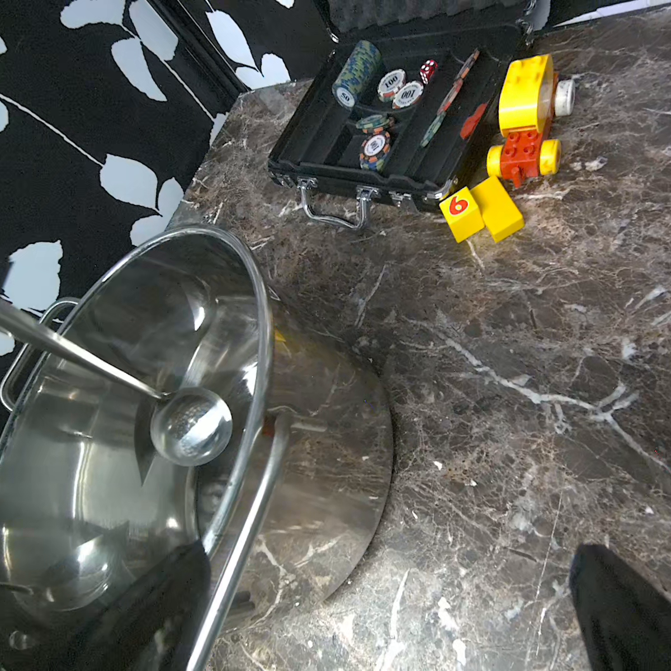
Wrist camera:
**Question:** Is the gap between the fingertips and the big round steel pot near (x=89, y=506) smaller than 44 cm?
**Answer:** Yes

